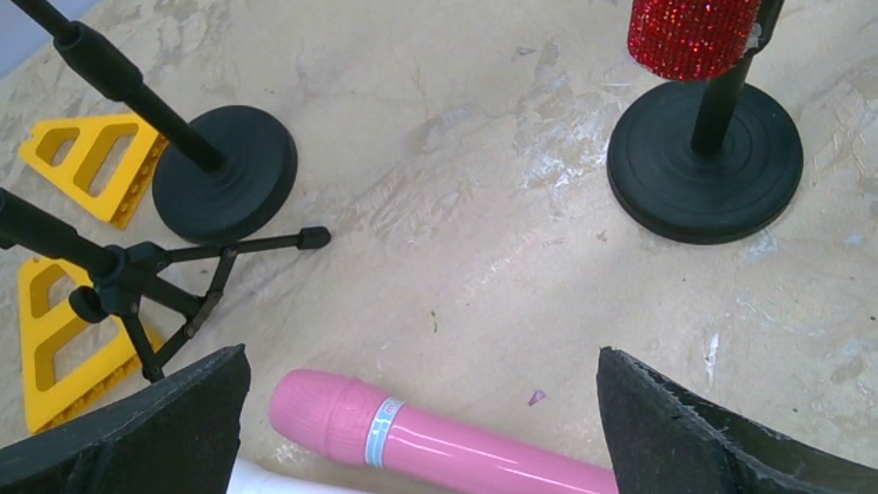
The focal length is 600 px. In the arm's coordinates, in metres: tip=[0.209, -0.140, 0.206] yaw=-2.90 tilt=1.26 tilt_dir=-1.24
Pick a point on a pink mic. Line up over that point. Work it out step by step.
Pink mic: pixel (469, 455)
Spot straight below the gripper: (517, 440)
Error right in the picture ≈ -0.024 m
Error up in the picture ≈ -0.008 m
Picture right, in the arm's axes = (cos(yaw), sin(yaw)) = (cos(-2.90), sin(-2.90)) = (-0.971, -0.239)
Picture up, in the arm's axes = (-sin(yaw), cos(yaw)) = (0.239, -0.971)
Move = error right × picture right + error up × picture up = -0.024 × (-0.971, -0.239) + (-0.008) × (0.239, -0.971) = (0.021, 0.014) m
New position = tip + move = (0.209, -0.140) + (0.021, 0.014) = (0.230, -0.126) m
Distance to move = √(0.021² + 0.014²) = 0.025 m
Lined up already (within 0.02 m)? 0.025 ≥ 0.02, so no
